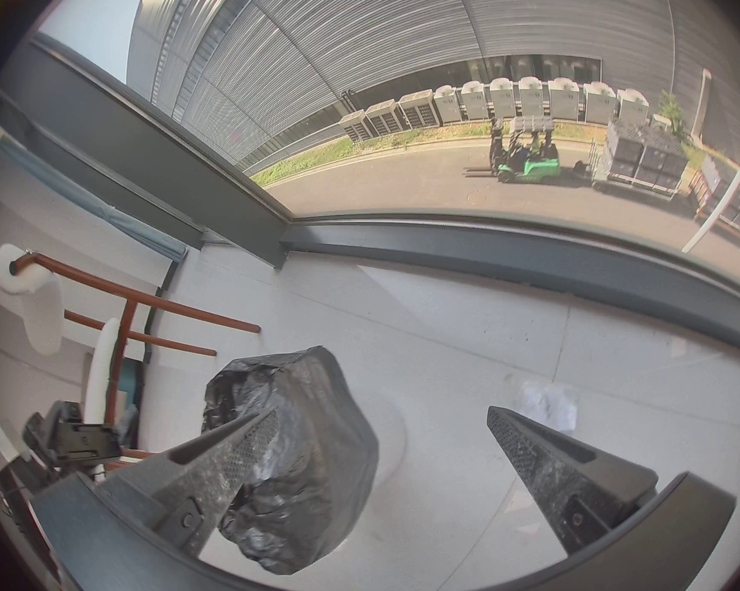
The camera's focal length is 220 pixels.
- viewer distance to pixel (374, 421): 380 millimeters
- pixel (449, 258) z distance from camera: 371 millimeters
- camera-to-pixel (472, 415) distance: 300 millimeters
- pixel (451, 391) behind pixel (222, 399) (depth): 93 millimeters
